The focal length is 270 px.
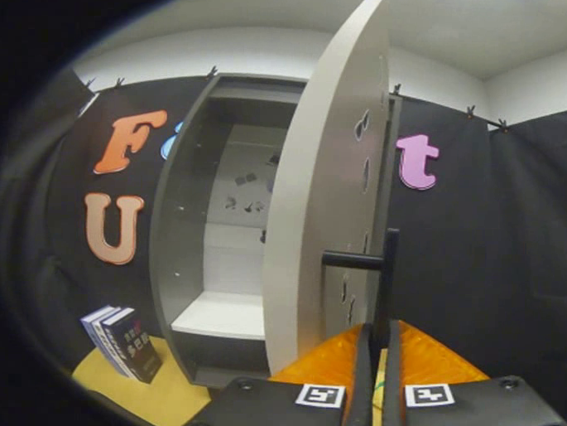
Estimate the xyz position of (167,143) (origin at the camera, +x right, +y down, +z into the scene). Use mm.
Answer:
(-499, -315, 1008)

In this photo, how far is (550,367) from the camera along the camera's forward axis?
42.5cm

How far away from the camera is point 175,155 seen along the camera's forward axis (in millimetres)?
475

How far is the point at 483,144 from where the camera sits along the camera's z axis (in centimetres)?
95.8

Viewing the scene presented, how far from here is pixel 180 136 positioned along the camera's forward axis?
1.586 ft

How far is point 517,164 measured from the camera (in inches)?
31.87

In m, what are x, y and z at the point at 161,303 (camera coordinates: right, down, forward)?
(-0.234, 0.170, 0.429)

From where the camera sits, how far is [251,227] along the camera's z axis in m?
0.754

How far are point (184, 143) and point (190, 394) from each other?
2.114 feet

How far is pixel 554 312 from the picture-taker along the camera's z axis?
0.499m

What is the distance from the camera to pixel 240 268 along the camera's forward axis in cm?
72.8

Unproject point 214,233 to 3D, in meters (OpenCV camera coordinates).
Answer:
(-0.190, 0.058, 0.721)

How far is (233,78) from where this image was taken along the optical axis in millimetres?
551
